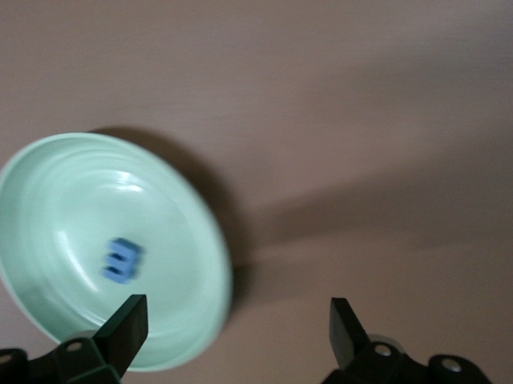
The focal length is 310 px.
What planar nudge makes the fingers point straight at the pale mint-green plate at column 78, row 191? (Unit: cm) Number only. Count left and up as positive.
[13.3, 5.8]
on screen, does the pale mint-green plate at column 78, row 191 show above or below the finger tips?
above
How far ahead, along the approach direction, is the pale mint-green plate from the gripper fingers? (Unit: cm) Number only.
8.6
